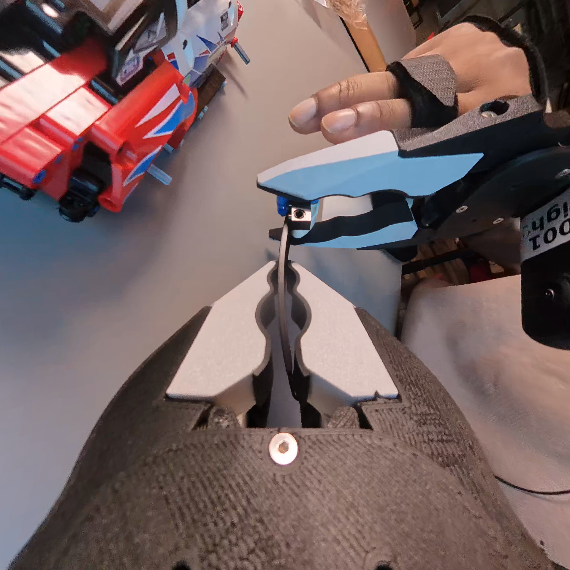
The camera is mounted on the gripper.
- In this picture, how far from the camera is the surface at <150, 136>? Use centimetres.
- Its depth is about 9 centimetres.
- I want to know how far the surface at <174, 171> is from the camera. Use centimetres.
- It's 14 centimetres away.
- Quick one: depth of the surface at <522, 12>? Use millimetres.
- Roughly 3770 millimetres.
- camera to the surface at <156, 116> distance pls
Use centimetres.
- About 9 centimetres.
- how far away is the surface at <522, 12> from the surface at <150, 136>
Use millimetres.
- About 6778 millimetres.
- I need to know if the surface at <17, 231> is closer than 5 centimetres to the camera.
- No.
